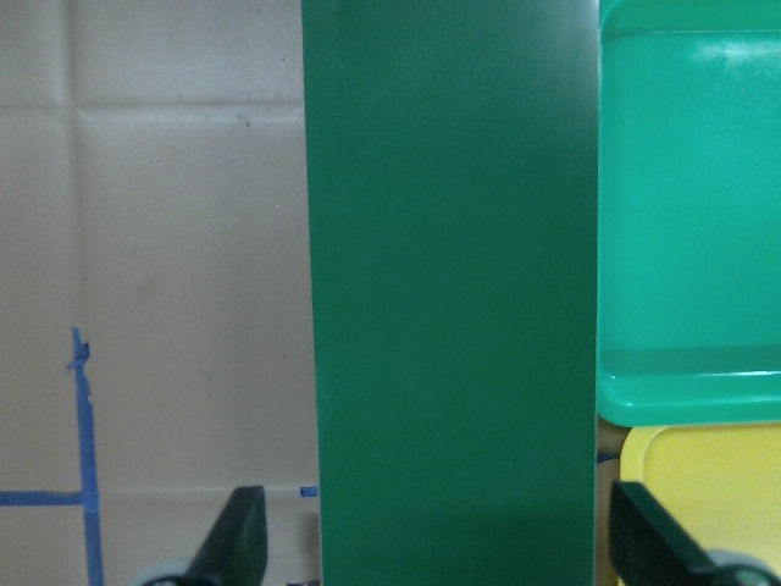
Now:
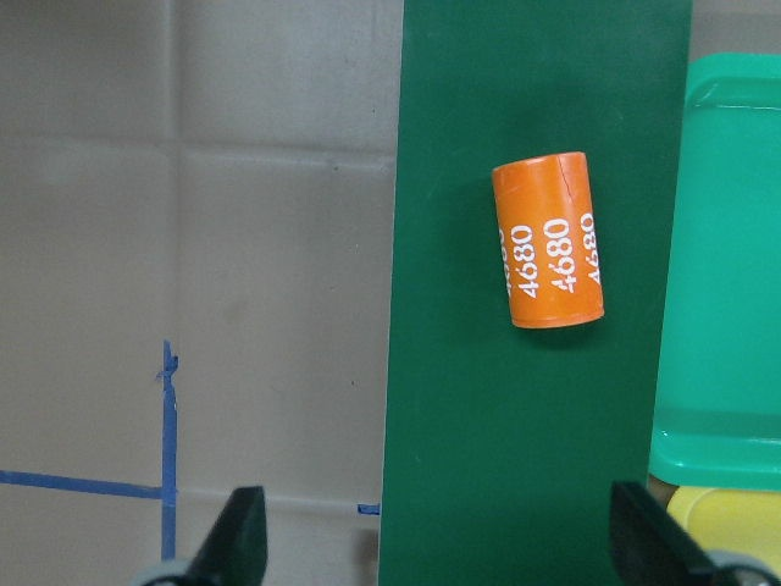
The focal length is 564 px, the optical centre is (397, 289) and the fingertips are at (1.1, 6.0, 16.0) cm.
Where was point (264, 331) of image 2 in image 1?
[182, 307]
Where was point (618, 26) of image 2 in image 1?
out of view
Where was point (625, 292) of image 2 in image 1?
[556, 241]
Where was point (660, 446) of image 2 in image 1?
[608, 388]
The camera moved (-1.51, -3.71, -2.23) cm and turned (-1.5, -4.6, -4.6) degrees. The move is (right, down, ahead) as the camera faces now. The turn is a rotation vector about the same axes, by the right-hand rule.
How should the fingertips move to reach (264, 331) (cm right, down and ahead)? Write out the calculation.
Match in image 1: (182, 307)
Lens distortion: small
With the camera's turn undone = (182, 307) rotated by (1.5, 4.6, 4.6) degrees = (232, 277)
Parallax in y = 277 - 331 = -54 px
Pixels from centre = 277 - 289 = -12 px
Depth = (focal length * move down - pixels from centre * move ahead) / parallax = (564 * (-3.71) - (-12) * (-2.23)) / (-54) = (-2092.44 - 26.76) / (-54) = -2119.2 / (-54) = 39.2 cm
Right of the camera = (x - centre x) * depth / focal length = (264 - 397) * 39.2 / 564 = -9.2 cm
Down from the camera = (y - centre y) * depth / focal length = (331 - 289) * 39.2 / 564 = 2.9 cm
Offset = (right, down, depth) - fingertips = (-9.2, 2.9, 39.2) - (1.1, 6.0, 16.0) = (-10.3, -3.1, 23.2) cm
If I closed now, would that point be between the fingertips? no
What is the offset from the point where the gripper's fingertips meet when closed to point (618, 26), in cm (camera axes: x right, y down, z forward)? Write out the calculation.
Match in image 1: out of view, so can't triangulate
Depth by eye ≈ 28.8 cm
Right of the camera = (x - centre x) * depth / focal length = (618 - 397) * 28.8 / 564 = 11.3 cm
Down from the camera = (y - centre y) * depth / focal length = (26 - 289) * 28.8 / 564 = -13.4 cm
Offset = (right, down, depth) - fingertips = (11.3, -13.4, 28.8) - (1.1, 6.0, 16.0) = (10.2, -19.4, 12.8) cm
If I closed now, would that point be between the fingertips? no
